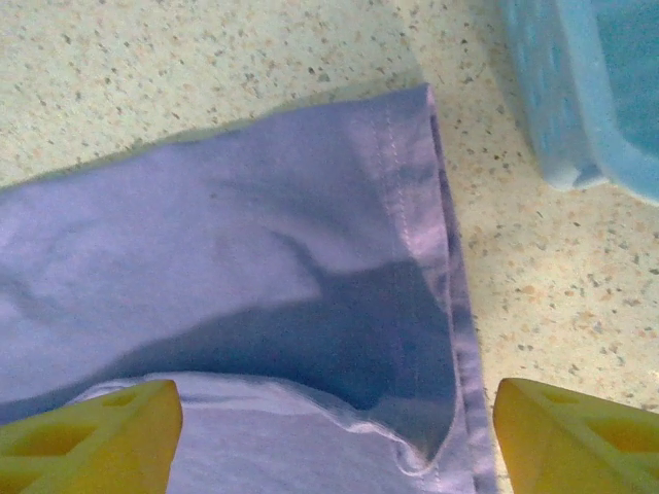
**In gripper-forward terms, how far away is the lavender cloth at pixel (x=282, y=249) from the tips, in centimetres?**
8.9 cm.

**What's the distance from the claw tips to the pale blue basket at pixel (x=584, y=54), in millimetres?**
87 mm.

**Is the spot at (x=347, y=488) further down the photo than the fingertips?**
Yes.

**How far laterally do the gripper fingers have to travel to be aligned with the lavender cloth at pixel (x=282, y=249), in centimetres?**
2.3 cm left.

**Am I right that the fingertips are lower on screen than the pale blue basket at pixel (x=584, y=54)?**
Yes.

